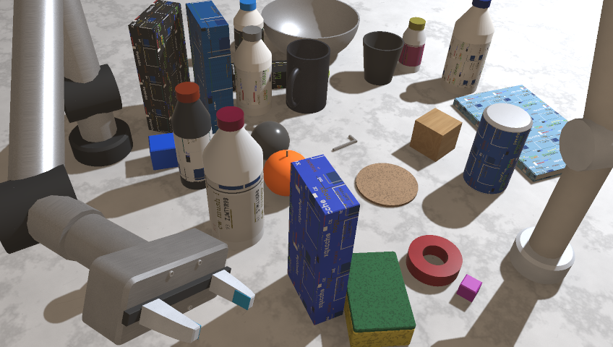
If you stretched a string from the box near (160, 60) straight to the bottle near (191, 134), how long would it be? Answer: 15 centimetres
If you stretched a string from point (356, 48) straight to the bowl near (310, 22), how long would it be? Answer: 11 centimetres
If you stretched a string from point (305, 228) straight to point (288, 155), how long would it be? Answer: 20 centimetres
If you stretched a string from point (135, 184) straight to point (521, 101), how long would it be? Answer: 67 centimetres
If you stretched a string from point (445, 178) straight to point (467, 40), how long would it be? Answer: 27 centimetres
